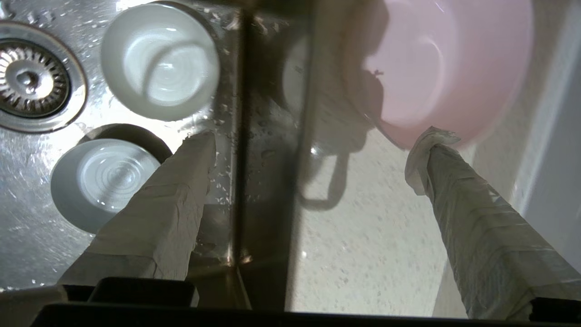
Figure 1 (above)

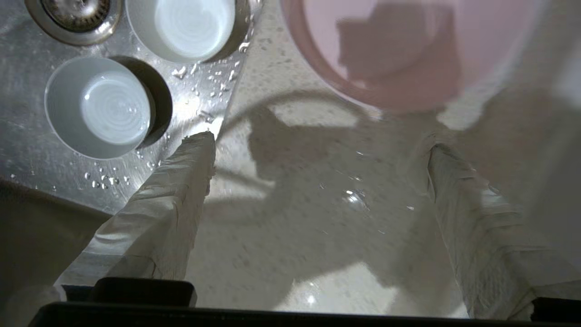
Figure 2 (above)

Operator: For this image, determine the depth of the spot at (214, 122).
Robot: Around 397mm
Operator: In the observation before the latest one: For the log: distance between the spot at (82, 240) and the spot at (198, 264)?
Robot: Around 158mm
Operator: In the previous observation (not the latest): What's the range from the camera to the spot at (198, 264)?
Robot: Around 450mm
